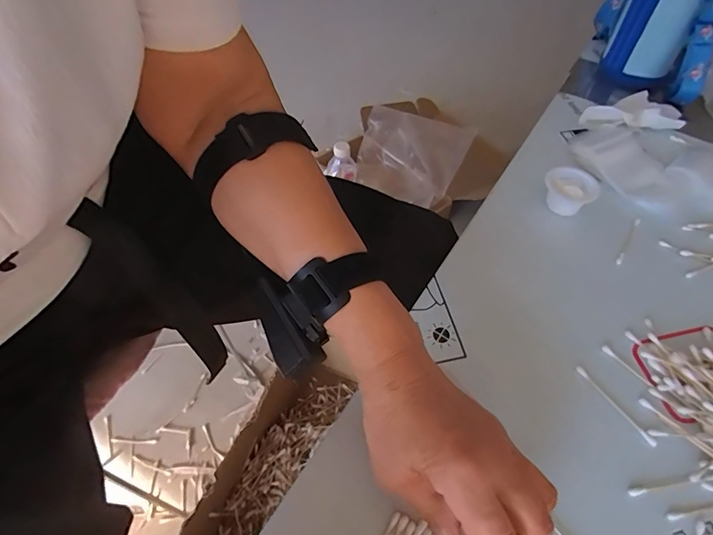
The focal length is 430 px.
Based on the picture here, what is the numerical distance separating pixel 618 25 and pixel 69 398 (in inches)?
29.79

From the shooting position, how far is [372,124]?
110.8 centimetres

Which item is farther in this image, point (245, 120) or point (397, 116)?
point (397, 116)

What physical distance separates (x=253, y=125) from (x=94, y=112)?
92 mm

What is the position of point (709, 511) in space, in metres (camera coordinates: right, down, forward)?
(0.234, 0.161, 0.263)

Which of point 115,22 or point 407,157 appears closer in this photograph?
point 115,22

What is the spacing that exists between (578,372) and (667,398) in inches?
2.59

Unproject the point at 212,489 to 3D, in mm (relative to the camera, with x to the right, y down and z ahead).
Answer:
(-176, 275, 552)

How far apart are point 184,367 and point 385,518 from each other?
0.625m

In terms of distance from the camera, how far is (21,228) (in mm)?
187

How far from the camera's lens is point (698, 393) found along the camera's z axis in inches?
11.76

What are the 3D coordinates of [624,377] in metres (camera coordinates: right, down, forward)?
(0.215, 0.088, 0.324)

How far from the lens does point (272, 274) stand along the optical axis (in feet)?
1.014

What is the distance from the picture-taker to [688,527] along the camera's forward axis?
260 mm

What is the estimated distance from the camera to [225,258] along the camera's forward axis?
351 millimetres

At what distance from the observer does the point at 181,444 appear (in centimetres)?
74.1

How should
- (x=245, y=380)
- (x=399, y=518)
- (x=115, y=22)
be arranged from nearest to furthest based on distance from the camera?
1. (x=115, y=22)
2. (x=399, y=518)
3. (x=245, y=380)

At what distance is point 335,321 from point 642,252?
32.5 centimetres

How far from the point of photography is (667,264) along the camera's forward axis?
1.269 feet

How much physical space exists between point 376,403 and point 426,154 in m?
0.861

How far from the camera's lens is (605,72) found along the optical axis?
59.5cm

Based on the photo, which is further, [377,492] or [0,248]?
[377,492]

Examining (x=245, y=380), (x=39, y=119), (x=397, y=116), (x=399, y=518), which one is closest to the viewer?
(x=39, y=119)
